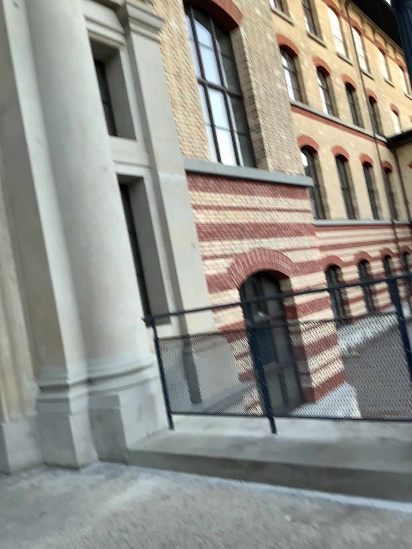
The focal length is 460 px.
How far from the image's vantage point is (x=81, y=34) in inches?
177

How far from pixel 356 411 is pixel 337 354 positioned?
39 centimetres

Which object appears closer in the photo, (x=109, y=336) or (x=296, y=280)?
(x=296, y=280)

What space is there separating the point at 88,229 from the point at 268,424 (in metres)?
2.32

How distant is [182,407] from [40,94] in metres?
3.21

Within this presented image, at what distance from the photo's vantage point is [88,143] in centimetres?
431

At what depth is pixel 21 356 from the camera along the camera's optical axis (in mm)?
4359

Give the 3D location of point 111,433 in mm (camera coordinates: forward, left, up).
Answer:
(3908, 800, -1412)

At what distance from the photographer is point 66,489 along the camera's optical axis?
3.43m

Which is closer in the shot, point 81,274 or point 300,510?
point 300,510

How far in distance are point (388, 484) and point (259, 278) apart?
1531 mm

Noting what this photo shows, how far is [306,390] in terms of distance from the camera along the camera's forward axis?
3223 millimetres

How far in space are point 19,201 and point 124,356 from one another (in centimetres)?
181

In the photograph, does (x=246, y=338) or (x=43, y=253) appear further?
(x=43, y=253)

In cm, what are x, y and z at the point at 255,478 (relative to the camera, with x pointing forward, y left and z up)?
(297, -33, -137)

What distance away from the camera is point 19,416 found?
14.1 feet

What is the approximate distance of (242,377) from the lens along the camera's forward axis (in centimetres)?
354

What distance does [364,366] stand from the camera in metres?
2.90

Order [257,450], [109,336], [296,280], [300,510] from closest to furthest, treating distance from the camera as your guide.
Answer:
[300,510], [257,450], [296,280], [109,336]

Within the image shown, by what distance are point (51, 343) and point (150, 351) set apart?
93cm

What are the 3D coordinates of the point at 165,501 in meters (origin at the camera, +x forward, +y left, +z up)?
(2.90, 0.25, -1.49)

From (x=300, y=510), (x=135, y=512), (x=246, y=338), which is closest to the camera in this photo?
(x=300, y=510)

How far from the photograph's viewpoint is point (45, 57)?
14.3 feet
